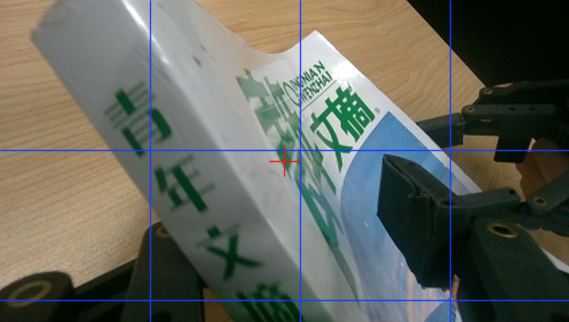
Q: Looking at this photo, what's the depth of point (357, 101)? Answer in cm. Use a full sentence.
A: Measured from the camera, point (357, 101) is 19.9 centimetres away.
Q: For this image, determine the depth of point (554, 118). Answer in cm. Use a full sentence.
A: The distance from the camera to point (554, 118) is 17.3 centimetres.
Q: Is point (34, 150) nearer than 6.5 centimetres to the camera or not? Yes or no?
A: No.
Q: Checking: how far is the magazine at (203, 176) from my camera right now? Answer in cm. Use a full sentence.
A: The z-distance from the camera to the magazine at (203, 176) is 4.9 centimetres.
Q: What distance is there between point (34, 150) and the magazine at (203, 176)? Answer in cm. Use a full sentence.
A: The 3D distance between point (34, 150) and the magazine at (203, 176) comes to 10.9 centimetres.
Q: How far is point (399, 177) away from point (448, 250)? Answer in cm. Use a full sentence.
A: The 3D distance between point (399, 177) and point (448, 250) comes to 2.6 centimetres.
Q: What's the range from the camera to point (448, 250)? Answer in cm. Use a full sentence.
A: Point (448, 250) lies at roughly 7.6 centimetres from the camera.
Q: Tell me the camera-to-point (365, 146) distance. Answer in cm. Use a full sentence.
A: The depth of point (365, 146) is 18.5 centimetres.
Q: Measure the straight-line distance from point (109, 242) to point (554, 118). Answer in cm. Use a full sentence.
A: distance from point (109, 242) to point (554, 118) is roughly 24.4 centimetres
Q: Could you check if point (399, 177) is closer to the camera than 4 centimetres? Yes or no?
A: No.
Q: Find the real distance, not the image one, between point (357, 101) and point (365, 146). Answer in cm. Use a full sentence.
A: The estimated distance from point (365, 146) to point (357, 101) is 3.5 centimetres.
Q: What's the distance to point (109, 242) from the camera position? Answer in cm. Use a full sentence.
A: Along the camera's viewing axis, point (109, 242) is 11.3 centimetres out.
